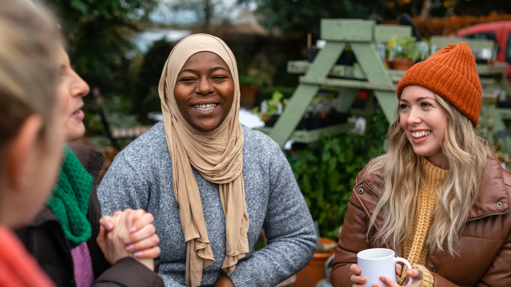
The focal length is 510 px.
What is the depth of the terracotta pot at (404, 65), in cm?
389.8
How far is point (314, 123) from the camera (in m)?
4.168
